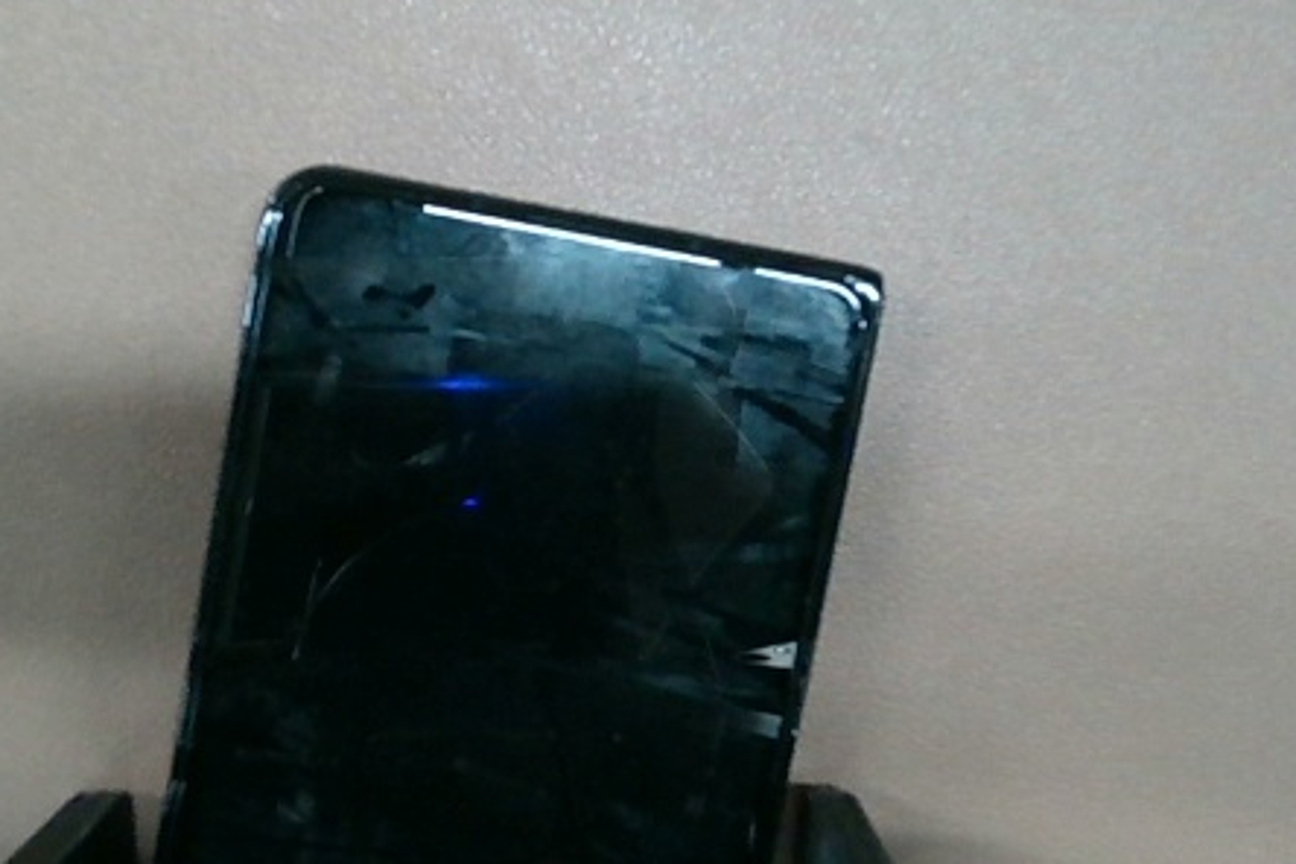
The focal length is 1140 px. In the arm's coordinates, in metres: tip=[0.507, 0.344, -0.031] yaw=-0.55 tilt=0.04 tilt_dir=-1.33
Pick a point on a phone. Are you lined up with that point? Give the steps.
Phone: pixel (538, 453)
Spot straight below the gripper: (466, 819)
Offset right in the image ≈ 0.010 m
Offset up in the image ≈ 0.058 m
Image right, in the arm's axes = (cos(yaw), sin(yaw)) = (cos(-0.55), sin(-0.55)) = (0.853, -0.523)
Image up, in the arm's axes = (-sin(yaw), cos(yaw)) = (0.523, 0.853)
Move = offset right × image right + offset up × image up = 0.010 × (0.853, -0.523) + 0.058 × (0.523, 0.853) = (0.039, 0.044) m
Goal = tip + move = (0.507, 0.344) + (0.039, 0.044) = (0.546, 0.388) m
Length of the move = √(0.039² + 0.044²) = 0.059 m
Lined up (within 0.02 m)? 0.059 ≥ 0.02, so no
